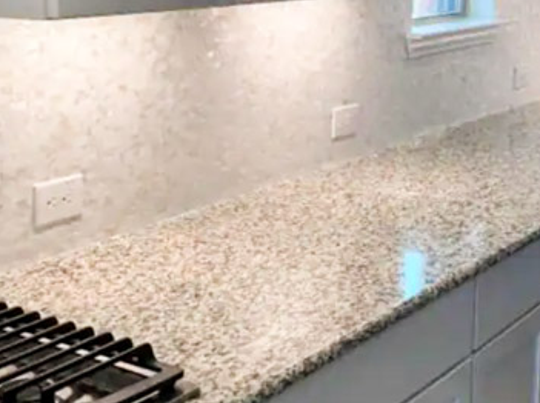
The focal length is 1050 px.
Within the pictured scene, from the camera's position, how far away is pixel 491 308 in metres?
2.15

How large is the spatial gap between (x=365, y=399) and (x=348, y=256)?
1.25ft

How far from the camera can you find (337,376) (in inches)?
66.0

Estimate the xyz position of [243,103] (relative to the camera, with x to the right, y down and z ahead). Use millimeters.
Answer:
(-62, -232, 2473)

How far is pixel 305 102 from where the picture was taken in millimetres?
2693

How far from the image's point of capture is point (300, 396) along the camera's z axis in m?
1.59

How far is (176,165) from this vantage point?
2.31 metres

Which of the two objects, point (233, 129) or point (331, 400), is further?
point (233, 129)

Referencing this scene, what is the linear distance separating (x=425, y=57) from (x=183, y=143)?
1.14m

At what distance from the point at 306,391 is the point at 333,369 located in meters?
0.07

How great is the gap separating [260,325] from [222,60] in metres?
0.86

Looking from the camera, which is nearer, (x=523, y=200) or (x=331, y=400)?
(x=331, y=400)

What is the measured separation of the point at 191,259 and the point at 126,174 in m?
0.25

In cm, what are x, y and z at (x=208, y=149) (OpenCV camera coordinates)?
(-14, -12, 239)

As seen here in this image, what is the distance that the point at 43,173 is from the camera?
1987 mm

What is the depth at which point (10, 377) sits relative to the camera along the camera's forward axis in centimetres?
142

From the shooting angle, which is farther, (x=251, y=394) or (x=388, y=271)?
(x=388, y=271)

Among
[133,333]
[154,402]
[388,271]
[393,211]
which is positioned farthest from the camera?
[393,211]

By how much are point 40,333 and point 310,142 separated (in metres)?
1.27

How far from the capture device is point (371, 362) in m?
1.76

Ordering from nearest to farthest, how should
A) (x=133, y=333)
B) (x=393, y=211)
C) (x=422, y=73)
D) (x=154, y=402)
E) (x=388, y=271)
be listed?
(x=154, y=402) < (x=133, y=333) < (x=388, y=271) < (x=393, y=211) < (x=422, y=73)

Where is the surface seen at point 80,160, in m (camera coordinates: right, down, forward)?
(-0.37, -0.08, 2.06)

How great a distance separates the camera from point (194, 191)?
2375 millimetres
